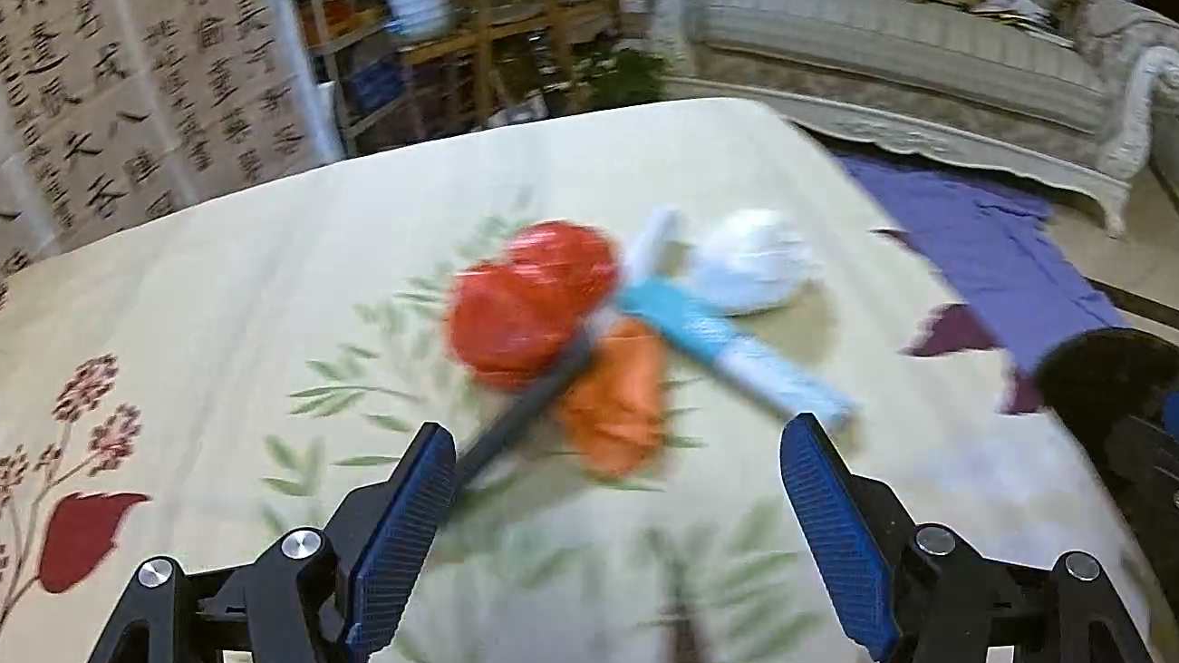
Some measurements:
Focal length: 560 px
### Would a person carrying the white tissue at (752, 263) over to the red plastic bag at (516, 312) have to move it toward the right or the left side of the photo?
left

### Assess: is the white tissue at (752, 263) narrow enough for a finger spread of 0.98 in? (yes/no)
no

